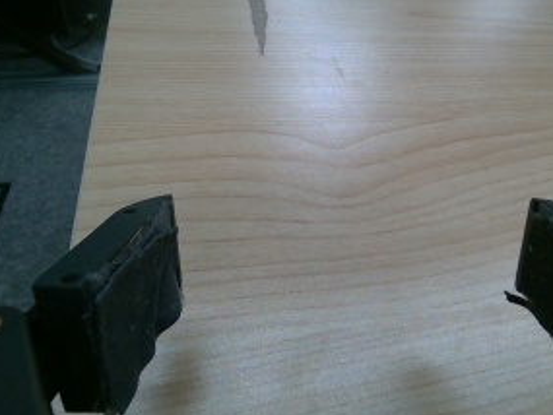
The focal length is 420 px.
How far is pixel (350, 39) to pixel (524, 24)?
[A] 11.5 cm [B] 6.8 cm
A
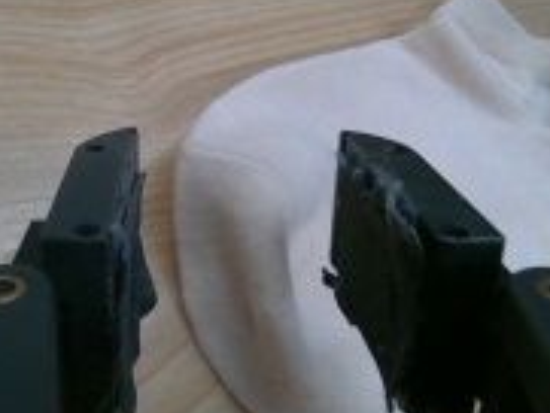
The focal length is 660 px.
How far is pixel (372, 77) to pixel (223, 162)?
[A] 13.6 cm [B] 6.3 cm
B
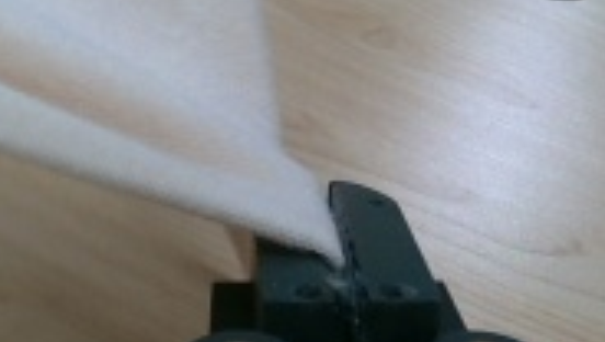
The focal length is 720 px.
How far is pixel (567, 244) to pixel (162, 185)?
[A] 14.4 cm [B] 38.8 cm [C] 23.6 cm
A
